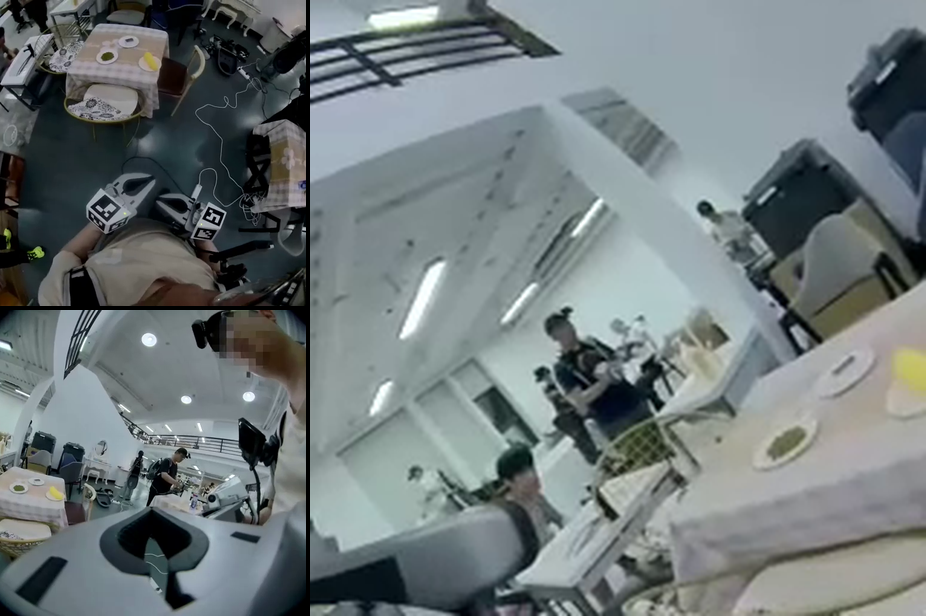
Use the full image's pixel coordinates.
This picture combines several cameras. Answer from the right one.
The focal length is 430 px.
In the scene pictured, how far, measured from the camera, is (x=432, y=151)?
2.342m

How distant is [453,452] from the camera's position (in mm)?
5022

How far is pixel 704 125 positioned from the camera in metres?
3.381

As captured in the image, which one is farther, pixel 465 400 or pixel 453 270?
pixel 465 400

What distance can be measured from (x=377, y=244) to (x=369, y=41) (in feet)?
4.986

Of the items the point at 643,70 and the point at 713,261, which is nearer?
the point at 713,261

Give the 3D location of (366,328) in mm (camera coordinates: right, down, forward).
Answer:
(-2246, 130, 3590)

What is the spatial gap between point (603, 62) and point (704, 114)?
85.9 cm

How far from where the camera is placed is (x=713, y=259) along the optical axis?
2910 mm

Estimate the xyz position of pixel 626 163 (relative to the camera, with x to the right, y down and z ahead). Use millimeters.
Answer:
(90, -903, 2963)

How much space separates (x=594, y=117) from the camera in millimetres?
4356

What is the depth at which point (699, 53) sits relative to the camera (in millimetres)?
3169

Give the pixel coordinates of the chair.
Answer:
(820, 611)

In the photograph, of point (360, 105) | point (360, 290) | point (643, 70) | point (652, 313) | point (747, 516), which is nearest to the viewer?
point (747, 516)

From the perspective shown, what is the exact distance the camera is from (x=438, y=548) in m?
0.108

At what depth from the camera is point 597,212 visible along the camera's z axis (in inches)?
234.89

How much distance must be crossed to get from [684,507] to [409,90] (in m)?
2.601

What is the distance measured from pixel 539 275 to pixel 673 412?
383.1 cm
